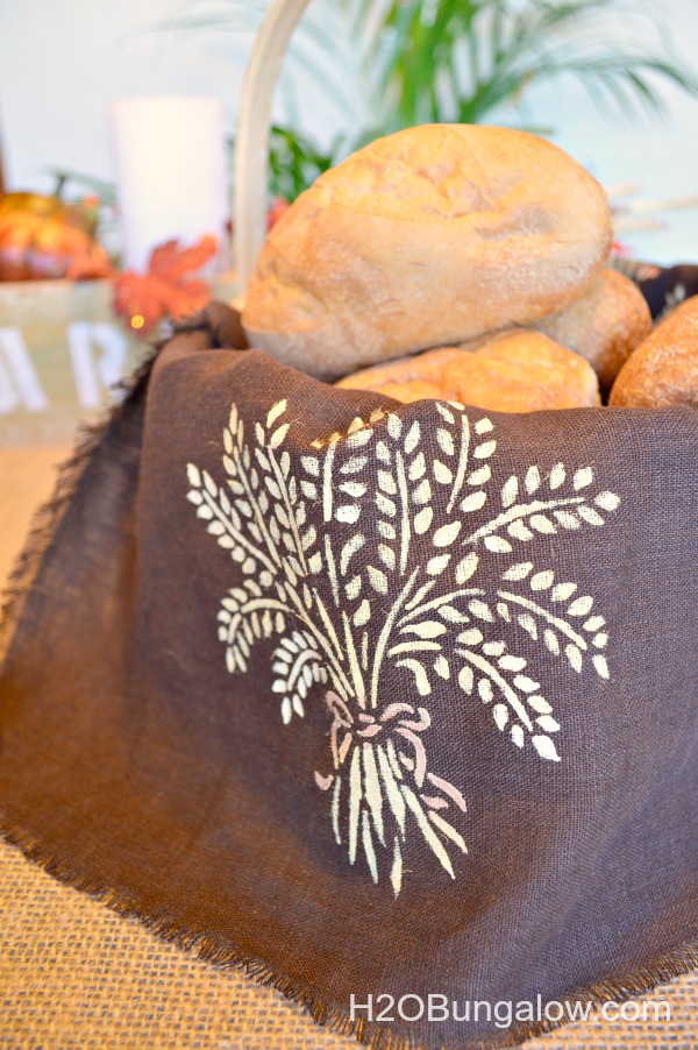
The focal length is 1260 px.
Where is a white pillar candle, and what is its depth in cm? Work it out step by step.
Position in the image: (170, 172)
Edges: (147, 265), (168, 96)
Size in pixels = √((168 - 147)² + (265 - 96)²) = 170 px
True size ≈ 11.3 cm
Distance from the camera = focal length · true size / size in pixels = 1260 · 11.3 / 170 = 83.8 cm
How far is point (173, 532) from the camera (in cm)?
48.9
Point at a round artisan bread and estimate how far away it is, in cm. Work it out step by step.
Position in the image: (427, 247)
Edges: (246, 310), (602, 191)
Size in pixels = √((602 - 246)² + (310 - 191)²) = 375 px
True size ≈ 14.3 cm
Distance from the camera = focal length · true size / size in pixels = 1260 · 14.3 / 375 = 48.0 cm
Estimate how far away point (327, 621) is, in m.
0.420
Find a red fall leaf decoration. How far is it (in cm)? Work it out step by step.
Position in the image: (164, 285)
Edges: (122, 317), (216, 246)
Size in pixels = √((216 - 122)² + (317 - 246)²) = 118 px
True size ≈ 7.4 cm
Distance from the camera = focal length · true size / size in pixels = 1260 · 7.4 / 118 = 79.0 cm
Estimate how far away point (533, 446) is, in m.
0.397
